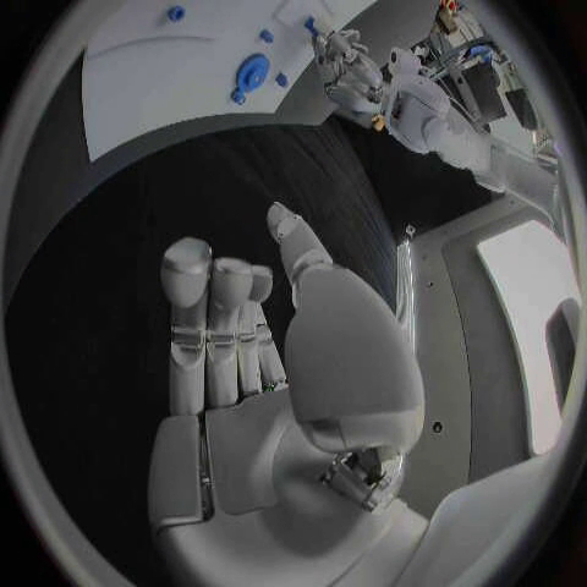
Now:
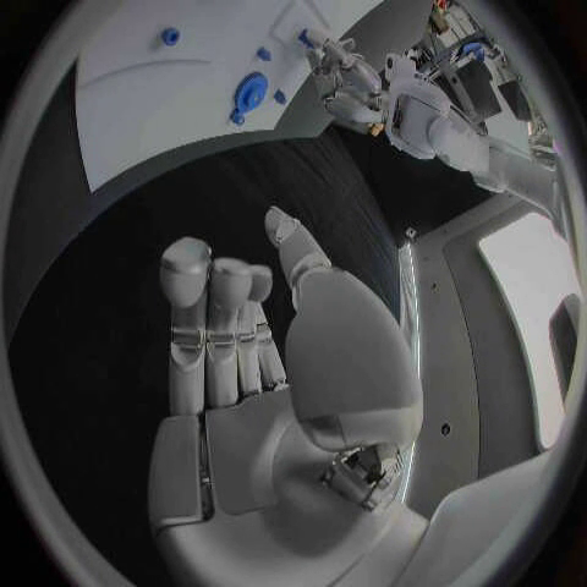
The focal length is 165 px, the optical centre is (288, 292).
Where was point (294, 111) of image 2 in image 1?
[295, 96]
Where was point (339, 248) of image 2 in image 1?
[337, 240]
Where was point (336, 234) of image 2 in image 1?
[335, 225]
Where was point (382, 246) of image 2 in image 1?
[381, 241]
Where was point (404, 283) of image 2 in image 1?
[401, 280]
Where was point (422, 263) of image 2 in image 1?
[420, 261]
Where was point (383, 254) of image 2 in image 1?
[382, 250]
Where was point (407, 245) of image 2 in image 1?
[406, 242]
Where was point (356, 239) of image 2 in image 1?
[355, 231]
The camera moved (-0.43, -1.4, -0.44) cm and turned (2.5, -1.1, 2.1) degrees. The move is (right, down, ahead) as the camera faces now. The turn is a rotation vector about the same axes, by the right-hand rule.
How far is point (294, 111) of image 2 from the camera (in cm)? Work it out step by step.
Same point in image 1: (295, 96)
Lens distortion: too large to triangulate
Depth ≈ 33.1 cm
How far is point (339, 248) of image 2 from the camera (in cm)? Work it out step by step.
Same point in image 1: (337, 240)
Lens distortion: too large to triangulate
Depth ≈ 120.6 cm
